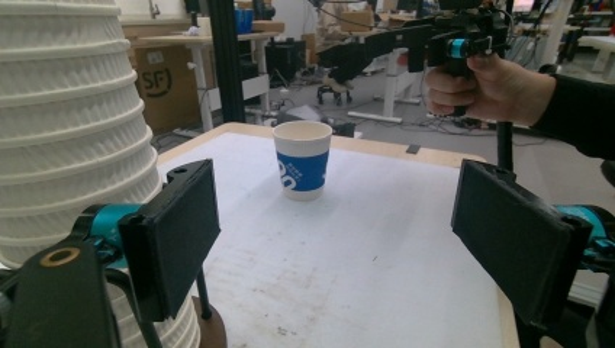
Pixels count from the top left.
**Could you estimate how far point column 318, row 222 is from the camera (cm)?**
The camera is 38.4 centimetres from point column 318, row 222.

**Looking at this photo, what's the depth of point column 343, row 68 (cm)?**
Point column 343, row 68 sits about 318.4 centimetres away.

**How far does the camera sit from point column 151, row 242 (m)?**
About 0.068 metres from the camera.

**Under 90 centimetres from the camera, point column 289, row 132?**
Yes

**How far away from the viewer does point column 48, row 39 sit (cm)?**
11.1 centimetres or so.

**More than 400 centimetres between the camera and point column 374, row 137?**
No

